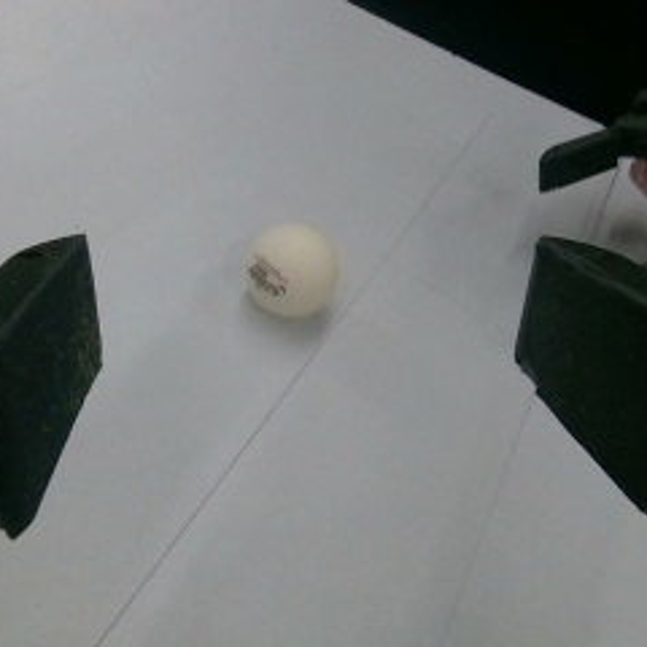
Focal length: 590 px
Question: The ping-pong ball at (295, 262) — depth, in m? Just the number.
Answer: 0.235

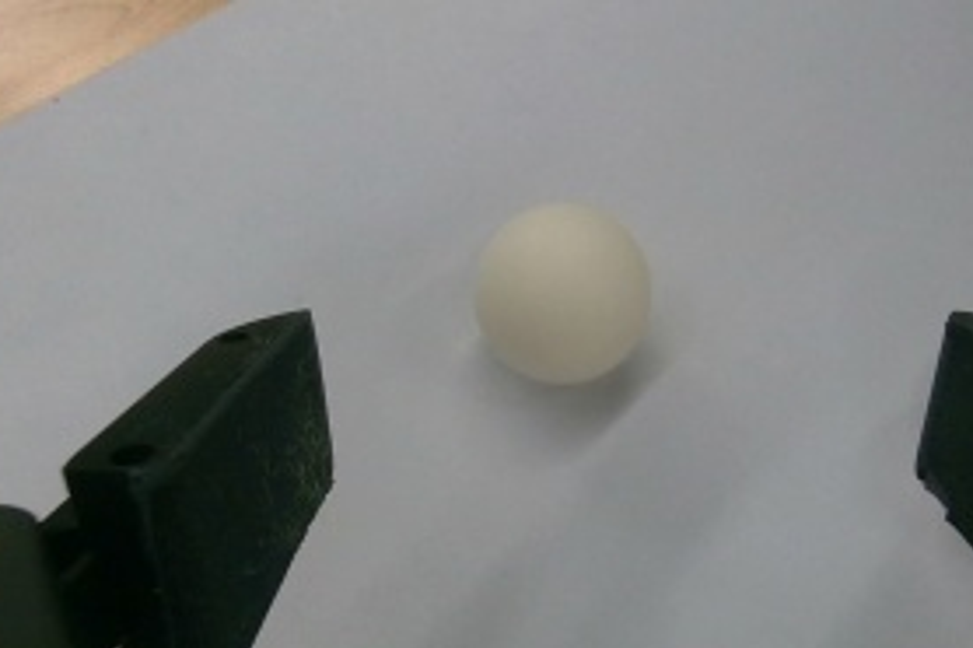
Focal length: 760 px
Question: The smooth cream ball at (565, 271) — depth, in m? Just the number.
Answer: 0.158

